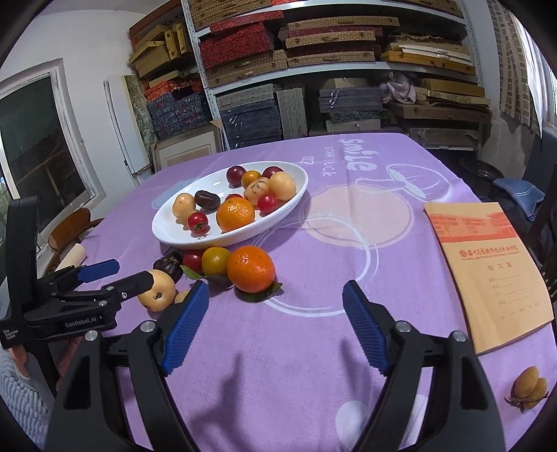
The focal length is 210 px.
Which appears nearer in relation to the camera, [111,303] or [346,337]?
[111,303]

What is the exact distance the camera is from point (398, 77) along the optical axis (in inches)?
37.06

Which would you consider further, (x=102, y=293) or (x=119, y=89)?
(x=119, y=89)

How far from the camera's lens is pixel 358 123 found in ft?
3.712

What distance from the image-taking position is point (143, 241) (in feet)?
1.133

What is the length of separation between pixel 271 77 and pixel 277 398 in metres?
1.413

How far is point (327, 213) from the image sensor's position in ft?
0.955

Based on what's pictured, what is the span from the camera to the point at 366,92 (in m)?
1.028

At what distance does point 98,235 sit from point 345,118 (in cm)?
134.4

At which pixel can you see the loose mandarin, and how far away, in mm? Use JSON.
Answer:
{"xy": [250, 267], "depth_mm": 189}

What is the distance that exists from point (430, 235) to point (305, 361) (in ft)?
0.666

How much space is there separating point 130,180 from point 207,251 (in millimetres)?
1563

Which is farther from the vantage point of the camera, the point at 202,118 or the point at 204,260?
the point at 202,118

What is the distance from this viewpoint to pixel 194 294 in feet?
0.320

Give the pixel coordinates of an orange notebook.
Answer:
[487, 267]

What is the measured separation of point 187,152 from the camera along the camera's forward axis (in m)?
1.373

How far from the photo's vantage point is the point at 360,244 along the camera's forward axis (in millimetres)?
231

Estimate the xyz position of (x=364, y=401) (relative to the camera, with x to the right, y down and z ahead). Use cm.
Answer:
(6.3, 12.2, 10.4)

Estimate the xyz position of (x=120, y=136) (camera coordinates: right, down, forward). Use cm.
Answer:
(-115.0, -68.3, 117.2)
